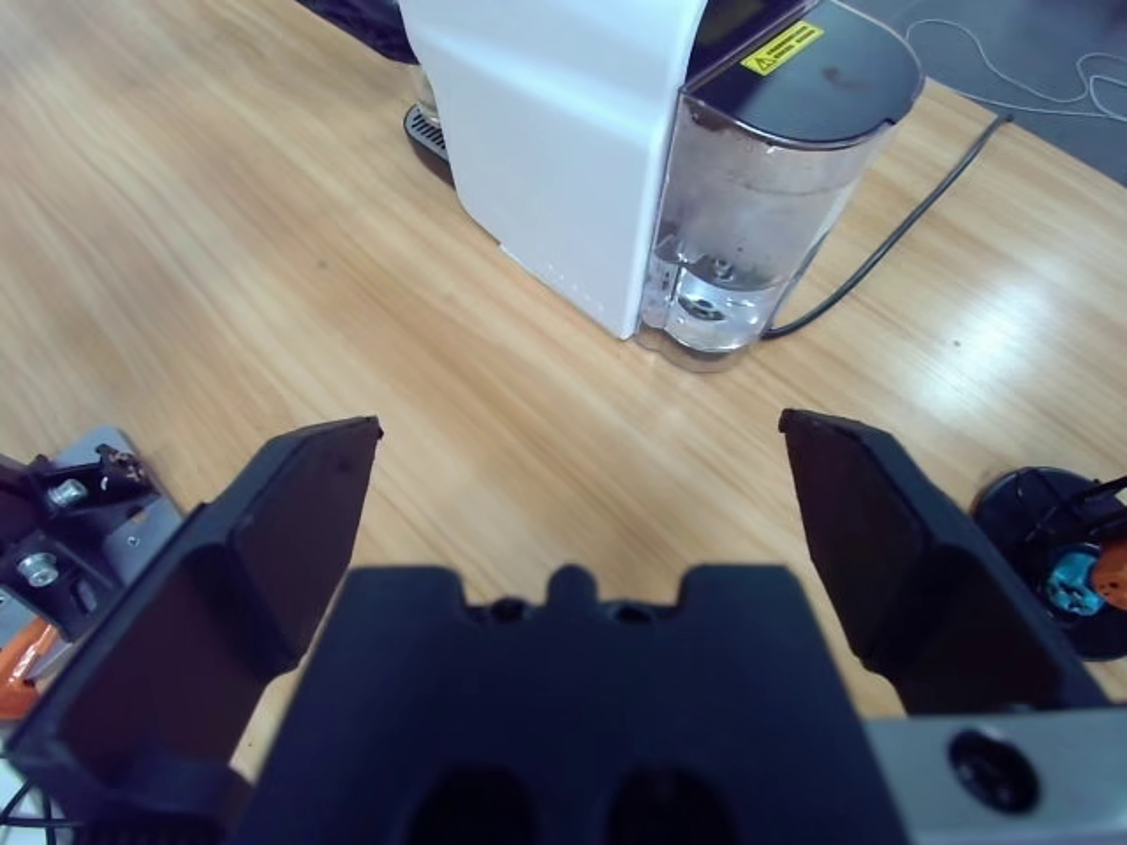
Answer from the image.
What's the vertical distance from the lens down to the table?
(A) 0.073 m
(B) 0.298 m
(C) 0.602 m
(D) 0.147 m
B
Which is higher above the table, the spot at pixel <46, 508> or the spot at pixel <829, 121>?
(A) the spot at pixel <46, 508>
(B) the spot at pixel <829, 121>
B
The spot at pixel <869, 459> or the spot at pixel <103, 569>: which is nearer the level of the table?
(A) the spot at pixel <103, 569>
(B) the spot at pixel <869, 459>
A
